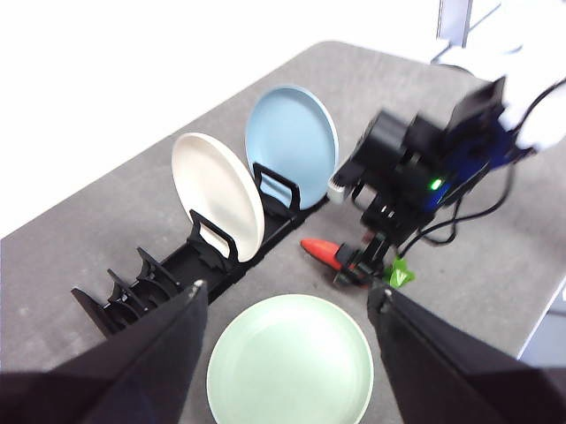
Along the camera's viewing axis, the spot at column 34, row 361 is 56 cm out.
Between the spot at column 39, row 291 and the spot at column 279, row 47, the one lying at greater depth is the spot at column 279, row 47.
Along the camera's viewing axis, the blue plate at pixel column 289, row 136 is 67 cm out.
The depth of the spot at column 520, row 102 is 34 cm.
